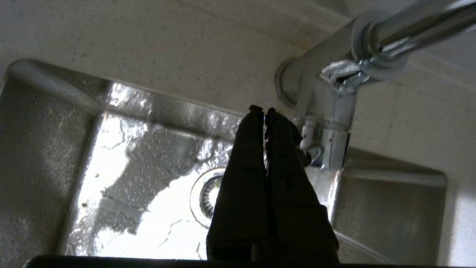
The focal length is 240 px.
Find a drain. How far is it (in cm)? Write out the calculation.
Pixel: (205, 188)
Edges: (197, 221), (210, 170)
Size in the image = √((210 - 197)² + (221 - 170)²) = 53 px
Real size ≈ 9.5 cm
Distance from the camera = focal length × real size / size in the image = 240 × 9.5 / 53 = 43.0 cm
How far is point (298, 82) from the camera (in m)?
0.219
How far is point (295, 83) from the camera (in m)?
0.224
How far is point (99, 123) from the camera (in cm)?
38.8
